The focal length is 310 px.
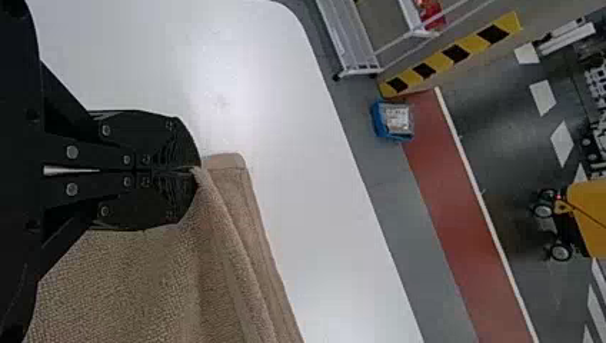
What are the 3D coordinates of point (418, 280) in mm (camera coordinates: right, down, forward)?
(652, 628, 1748)

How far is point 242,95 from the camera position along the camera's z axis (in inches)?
11.80

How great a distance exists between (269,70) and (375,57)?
1790 millimetres

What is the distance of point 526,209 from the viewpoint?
3.430m

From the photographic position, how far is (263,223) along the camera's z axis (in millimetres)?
276

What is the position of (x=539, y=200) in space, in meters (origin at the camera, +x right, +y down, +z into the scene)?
(2.739, 0.355, 3.550)

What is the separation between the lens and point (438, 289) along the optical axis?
186.0 centimetres

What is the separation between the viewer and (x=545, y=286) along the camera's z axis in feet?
10.322

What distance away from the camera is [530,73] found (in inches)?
220.83

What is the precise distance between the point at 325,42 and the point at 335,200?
163.1 cm

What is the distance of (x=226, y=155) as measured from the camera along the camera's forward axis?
0.268 metres

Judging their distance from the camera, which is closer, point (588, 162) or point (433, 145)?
point (433, 145)

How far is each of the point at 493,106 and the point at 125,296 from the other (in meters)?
4.271

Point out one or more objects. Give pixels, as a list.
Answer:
- towel (236,250)

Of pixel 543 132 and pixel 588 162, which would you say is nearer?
pixel 543 132

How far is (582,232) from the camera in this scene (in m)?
3.215

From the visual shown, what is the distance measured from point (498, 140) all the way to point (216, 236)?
3.901 meters

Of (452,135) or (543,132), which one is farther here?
(543,132)
